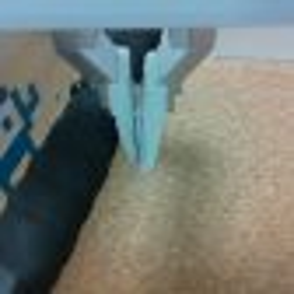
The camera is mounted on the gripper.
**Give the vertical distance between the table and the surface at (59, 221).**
3.5 cm

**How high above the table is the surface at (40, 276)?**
2.6 cm

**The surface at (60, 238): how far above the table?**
2.9 cm

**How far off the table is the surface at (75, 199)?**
3.3 cm

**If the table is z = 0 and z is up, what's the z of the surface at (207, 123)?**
0.0 cm

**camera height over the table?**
27.3 cm

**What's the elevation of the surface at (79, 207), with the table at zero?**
2.6 cm

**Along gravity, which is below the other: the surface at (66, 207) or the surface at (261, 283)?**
The surface at (261, 283)

